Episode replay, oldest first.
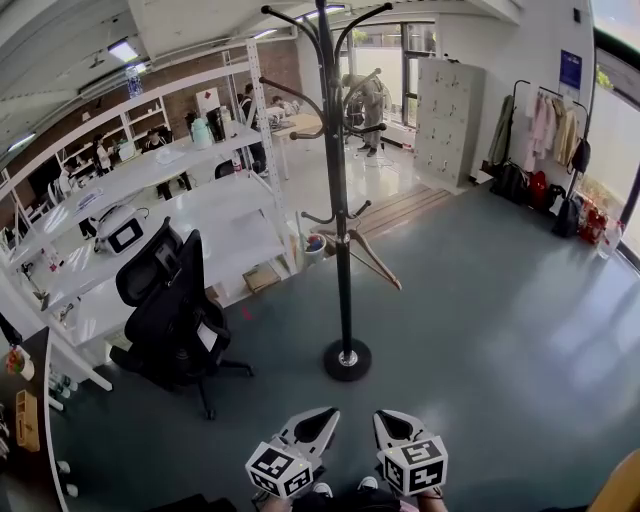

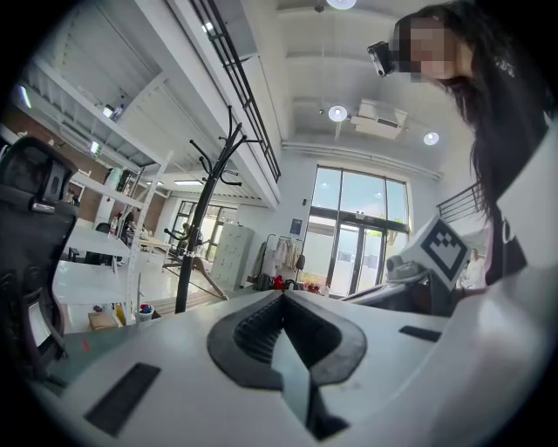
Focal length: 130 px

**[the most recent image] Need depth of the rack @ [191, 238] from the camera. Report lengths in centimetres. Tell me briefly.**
I'd say 53 centimetres.

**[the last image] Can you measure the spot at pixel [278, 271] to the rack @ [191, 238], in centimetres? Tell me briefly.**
That's roughly 331 centimetres.

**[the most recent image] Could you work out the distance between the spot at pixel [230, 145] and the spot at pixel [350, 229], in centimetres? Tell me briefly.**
Around 420 centimetres, point to point.

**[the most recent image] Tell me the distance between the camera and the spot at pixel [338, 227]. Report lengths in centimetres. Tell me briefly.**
It's roughly 400 centimetres from the lens.

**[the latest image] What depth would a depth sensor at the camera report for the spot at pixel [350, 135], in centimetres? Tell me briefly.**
Estimated at 397 centimetres.

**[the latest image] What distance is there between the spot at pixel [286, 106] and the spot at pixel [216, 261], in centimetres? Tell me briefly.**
That's roughly 536 centimetres.

